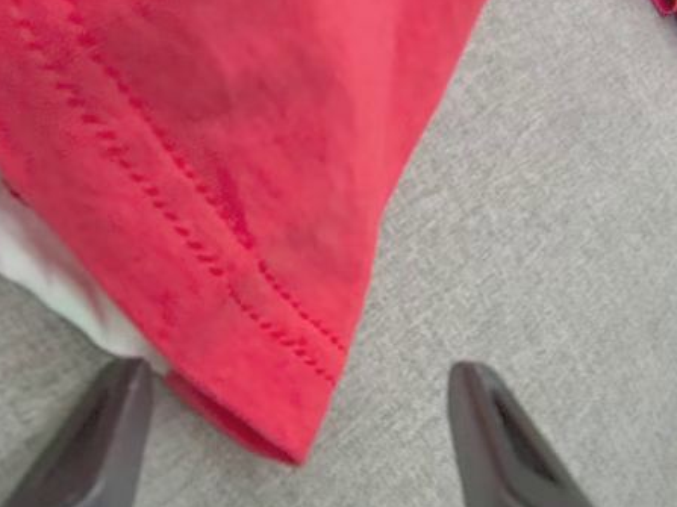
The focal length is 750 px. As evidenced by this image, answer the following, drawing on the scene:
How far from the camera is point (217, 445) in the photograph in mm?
108

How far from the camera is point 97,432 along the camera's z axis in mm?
83

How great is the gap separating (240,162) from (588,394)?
0.120 m

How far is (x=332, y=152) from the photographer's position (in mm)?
93

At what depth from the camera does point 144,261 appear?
90mm

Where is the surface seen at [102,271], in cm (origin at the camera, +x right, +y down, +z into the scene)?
(-2.9, 0.2, 9.0)

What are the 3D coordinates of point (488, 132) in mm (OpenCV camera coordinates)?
(35, -28, 184)

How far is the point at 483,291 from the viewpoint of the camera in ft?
0.531

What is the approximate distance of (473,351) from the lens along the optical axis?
153mm

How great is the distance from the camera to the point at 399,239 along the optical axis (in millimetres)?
150

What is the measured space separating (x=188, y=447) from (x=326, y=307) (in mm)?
29

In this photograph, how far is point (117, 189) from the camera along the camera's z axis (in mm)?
86

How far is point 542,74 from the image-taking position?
21.1 centimetres

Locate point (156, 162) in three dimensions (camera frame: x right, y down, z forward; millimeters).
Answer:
(-21, -10, 86)

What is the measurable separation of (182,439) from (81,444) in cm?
2.5

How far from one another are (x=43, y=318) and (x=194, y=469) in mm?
31
